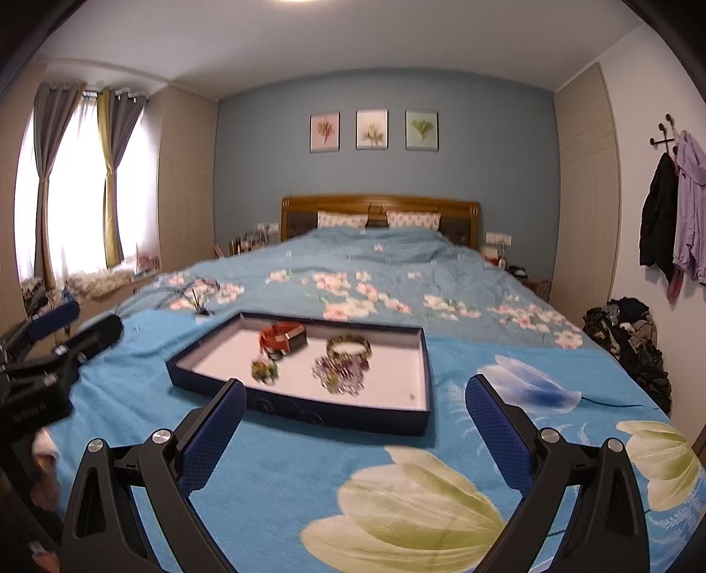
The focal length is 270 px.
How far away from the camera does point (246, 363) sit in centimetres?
33.4

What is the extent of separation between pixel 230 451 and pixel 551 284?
283.9cm

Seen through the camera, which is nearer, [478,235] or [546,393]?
[546,393]

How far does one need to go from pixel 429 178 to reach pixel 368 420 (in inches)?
92.72

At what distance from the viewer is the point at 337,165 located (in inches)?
89.28

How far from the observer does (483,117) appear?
1812 mm

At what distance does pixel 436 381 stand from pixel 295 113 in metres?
2.806

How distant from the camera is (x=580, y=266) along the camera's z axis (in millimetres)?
1635

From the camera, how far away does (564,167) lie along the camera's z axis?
168.6 cm

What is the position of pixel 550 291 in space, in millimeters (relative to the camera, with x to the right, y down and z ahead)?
(1929, -140, 2157)

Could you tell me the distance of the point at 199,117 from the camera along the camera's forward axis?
203.5cm

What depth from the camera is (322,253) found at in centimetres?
143.0

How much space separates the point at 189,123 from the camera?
194.5 cm

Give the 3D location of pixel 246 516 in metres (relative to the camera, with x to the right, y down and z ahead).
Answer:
(-0.076, 0.149, 0.136)

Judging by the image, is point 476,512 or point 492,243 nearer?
point 476,512

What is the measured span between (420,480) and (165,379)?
313mm

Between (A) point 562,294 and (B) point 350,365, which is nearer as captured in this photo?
(B) point 350,365
